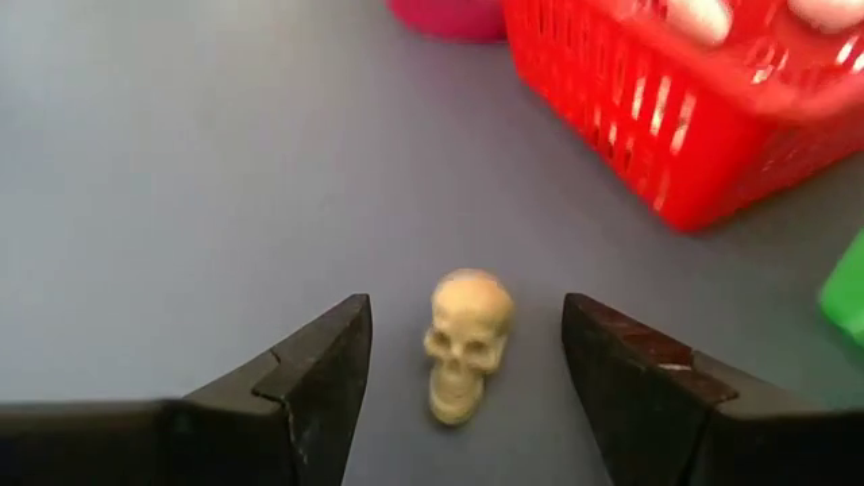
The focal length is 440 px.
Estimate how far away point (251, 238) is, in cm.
14.7
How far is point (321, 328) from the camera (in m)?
0.081
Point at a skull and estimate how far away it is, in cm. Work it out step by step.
Location: (473, 304)
Endpoints: (424, 339), (501, 354)
Apparent size = √((501 − 424)² + (354 − 339)²) = 78 px
Real size ≈ 1.8 cm
Depth = focal length × real size / apparent size = 440 × 1.8 / 78 = 10.2 cm
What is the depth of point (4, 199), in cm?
17.5
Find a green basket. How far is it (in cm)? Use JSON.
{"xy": [841, 299], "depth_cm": 10.2}
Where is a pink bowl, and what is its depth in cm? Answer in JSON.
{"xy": [451, 24], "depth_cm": 17.8}
